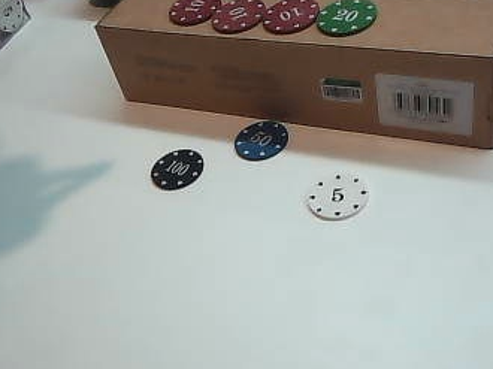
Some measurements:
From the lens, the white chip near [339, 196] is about 16.9 inches away.
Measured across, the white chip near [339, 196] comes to 1.5 inches.
